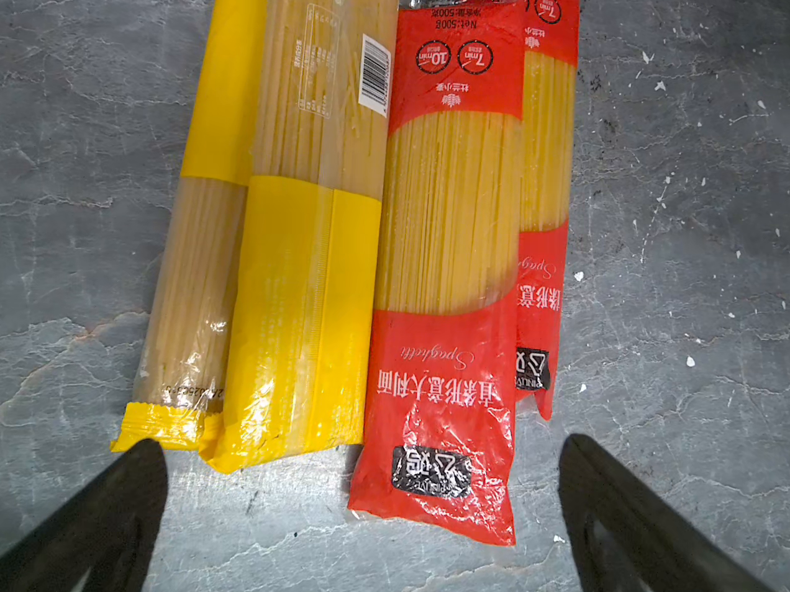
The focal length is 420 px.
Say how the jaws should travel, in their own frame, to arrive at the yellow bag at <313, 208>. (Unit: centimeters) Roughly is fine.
3 centimetres to the left, 1 centimetre up and 13 centimetres forward

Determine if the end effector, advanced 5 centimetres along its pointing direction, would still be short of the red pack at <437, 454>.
Yes

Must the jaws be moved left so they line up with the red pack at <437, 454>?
No

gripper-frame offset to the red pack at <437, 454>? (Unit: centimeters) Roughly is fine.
4 centimetres to the right, 10 centimetres down, 8 centimetres forward

